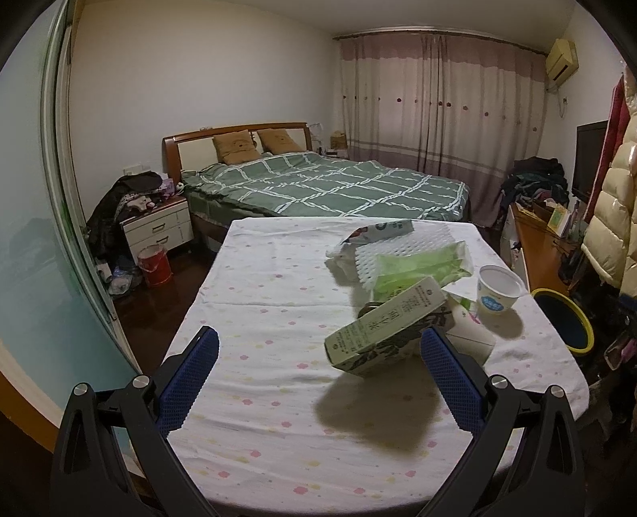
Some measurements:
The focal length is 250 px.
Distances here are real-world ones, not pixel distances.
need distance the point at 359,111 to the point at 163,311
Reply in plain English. The distance is about 3.39 m.
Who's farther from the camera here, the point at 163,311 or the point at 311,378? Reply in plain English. Looks like the point at 163,311.
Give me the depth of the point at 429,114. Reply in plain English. Close to 2.51 m.
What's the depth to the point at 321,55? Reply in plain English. The camera is 2.69 m from the point at 321,55.
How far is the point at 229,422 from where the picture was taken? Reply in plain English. Around 0.20 m.
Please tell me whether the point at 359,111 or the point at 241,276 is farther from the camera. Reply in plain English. Farther: the point at 359,111
